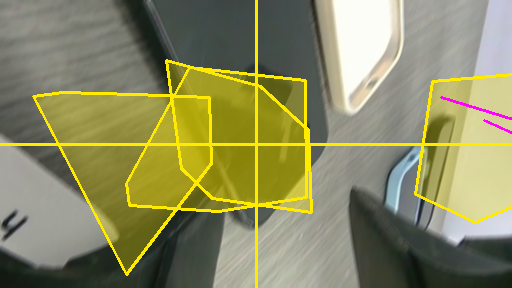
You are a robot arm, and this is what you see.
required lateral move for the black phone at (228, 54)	Left.
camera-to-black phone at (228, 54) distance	123 mm.
